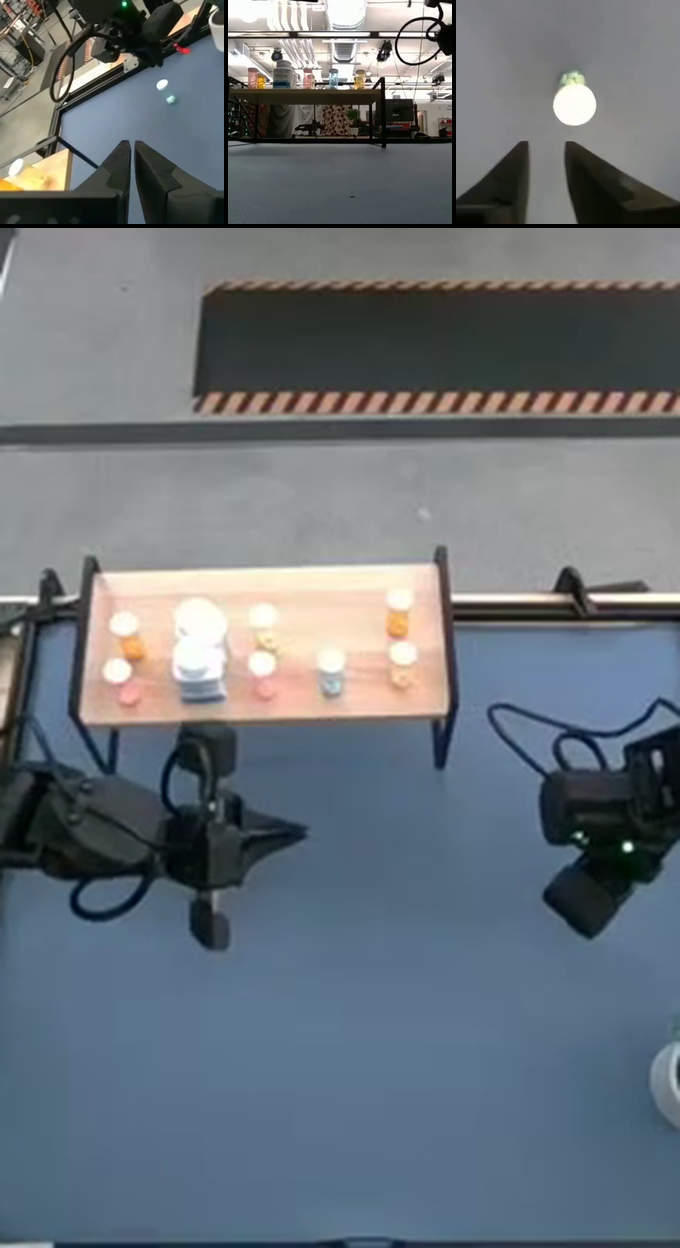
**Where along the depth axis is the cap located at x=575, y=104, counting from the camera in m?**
~0.157 meters

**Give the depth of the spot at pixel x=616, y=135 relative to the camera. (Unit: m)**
~0.229 meters

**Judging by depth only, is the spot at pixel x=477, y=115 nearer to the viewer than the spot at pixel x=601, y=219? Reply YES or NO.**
NO

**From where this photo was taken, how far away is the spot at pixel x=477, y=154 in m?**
~0.240 meters

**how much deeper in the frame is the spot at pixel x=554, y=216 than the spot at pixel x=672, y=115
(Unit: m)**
~0.039 meters

